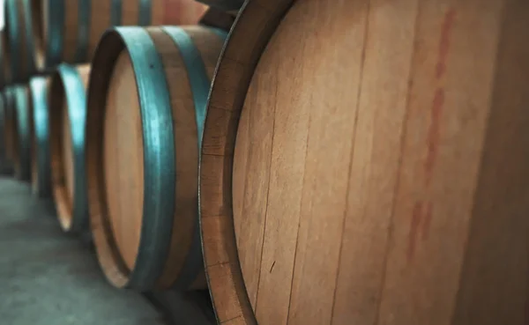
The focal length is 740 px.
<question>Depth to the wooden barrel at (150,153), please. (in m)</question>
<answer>About 1.625 m.</answer>
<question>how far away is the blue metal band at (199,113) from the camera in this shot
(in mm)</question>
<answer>About 1668 mm.</answer>
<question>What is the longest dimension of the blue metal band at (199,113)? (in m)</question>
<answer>About 0.587 m.</answer>
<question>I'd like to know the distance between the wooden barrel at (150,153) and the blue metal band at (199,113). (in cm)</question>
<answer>About 14.6 cm.</answer>
